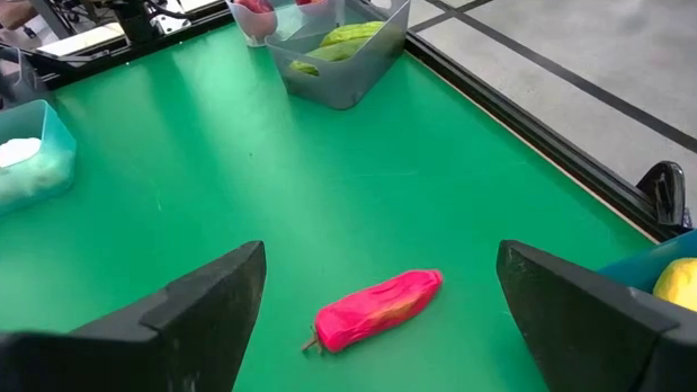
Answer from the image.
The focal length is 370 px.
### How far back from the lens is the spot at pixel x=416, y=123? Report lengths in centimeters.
48.5 centimeters

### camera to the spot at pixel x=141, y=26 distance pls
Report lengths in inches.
25.0 inches

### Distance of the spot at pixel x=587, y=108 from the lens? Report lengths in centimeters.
165.2 centimeters

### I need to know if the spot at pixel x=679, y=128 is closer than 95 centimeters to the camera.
No

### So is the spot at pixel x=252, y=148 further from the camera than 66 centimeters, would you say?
No

